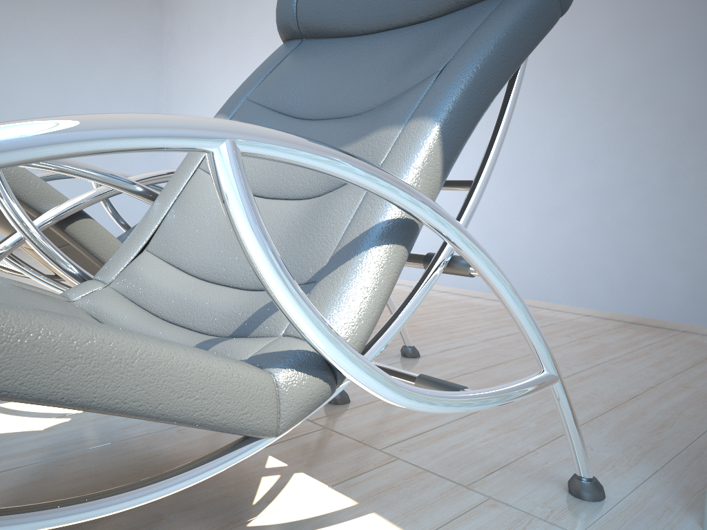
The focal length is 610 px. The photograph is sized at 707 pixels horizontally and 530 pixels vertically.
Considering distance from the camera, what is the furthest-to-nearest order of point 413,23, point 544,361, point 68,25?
point 68,25
point 413,23
point 544,361

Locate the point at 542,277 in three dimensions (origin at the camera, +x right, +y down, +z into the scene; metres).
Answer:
(1.13, 0.07, 3.65)

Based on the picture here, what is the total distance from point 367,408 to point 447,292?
96.4 inches

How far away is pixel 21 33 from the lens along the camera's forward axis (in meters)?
5.64

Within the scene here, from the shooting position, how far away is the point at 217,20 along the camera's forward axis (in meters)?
5.91

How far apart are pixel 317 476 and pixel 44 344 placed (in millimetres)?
929

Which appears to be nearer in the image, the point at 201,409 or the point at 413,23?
the point at 201,409

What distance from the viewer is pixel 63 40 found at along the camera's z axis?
232 inches

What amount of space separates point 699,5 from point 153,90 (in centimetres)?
531

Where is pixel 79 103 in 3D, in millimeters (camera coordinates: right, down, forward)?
(-2720, -1604, 6068)

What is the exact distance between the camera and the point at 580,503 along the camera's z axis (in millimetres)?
1255

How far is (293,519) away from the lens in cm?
115

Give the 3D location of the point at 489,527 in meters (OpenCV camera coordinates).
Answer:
(0.25, 0.49, 1.15)

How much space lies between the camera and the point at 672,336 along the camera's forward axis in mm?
2985

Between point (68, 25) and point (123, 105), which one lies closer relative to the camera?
point (68, 25)

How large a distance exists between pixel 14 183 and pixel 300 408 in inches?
39.4

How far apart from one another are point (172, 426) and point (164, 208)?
635 millimetres

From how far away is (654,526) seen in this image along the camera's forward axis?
46.3 inches

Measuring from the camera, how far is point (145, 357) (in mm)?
574

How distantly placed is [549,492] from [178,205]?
0.97 m

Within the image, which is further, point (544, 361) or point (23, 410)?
point (23, 410)

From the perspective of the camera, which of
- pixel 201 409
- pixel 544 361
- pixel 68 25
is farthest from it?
pixel 68 25

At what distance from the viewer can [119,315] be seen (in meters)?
1.06
